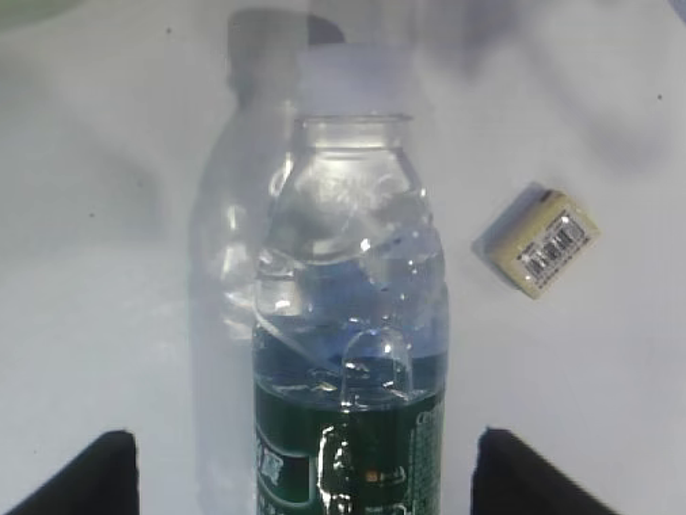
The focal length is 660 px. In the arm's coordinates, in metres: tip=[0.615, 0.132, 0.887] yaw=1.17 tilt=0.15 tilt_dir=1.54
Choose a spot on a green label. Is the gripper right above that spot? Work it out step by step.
Green label: at (305, 453)
Spot straight below the gripper: (269, 337)
Offset right in the image ≈ 0.009 m
Offset up in the image ≈ -0.032 m
Image right, in the arm's axes = (cos(yaw), sin(yaw)) = (cos(1.17), sin(1.17)) = (0.390, 0.921)
Image up, in the arm's axes = (-sin(yaw), cos(yaw)) = (-0.921, 0.390)
Move = offset right · image right + offset up · image up = 0.009 · (0.390, 0.921) + (-0.032) · (-0.921, 0.390) = (0.033, -0.004) m
Target = tip + move = (0.615, 0.132) + (0.033, -0.004) = (0.648, 0.128) m
Length of the move = √(0.033² + (-0.004)²) = 0.033 m
Lined up (within 0.02 m)? 0.033 ≥ 0.02, so no
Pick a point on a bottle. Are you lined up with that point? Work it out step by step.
Bottle: at (351, 461)
Spot straight below the gripper: (269, 337)
Offset right in the image ≈ 0.022 m
Offset up in the image ≈ -0.033 m
Image right, in the arm's axes = (cos(yaw), sin(yaw)) = (cos(1.17), sin(1.17)) = (0.390, 0.921)
Image up, in the arm's axes = (-sin(yaw), cos(yaw)) = (-0.921, 0.390)
Move = offset right · image right + offset up · image up = 0.022 · (0.390, 0.921) + (-0.033) · (-0.921, 0.390) = (0.039, 0.007) m
Target = tip + move = (0.615, 0.132) + (0.039, 0.007) = (0.654, 0.139) m
Length of the move = √(0.039² + 0.007²) = 0.040 m
Lined up (within 0.02 m)? 0.040 ≥ 0.02, so no
